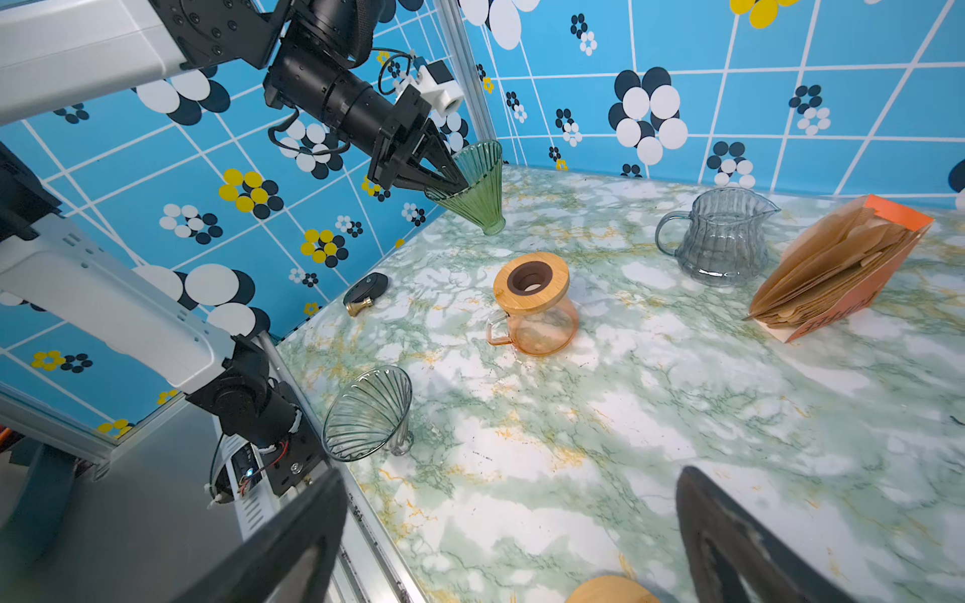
**Suppose a haze effect is added that grows stronger toward the top of the picture; which of the green dripper or the amber jug at (543, 325) looks hazier?**
the green dripper

**Someone behind the camera is looking at the green dripper. Which way should they turn their head to see the grey jug at (722, 240), right or left?**
right

**Which of the grey jug at (722, 240) or the green dripper would come nearer the other if slid leftward in the camera's view?**
the grey jug

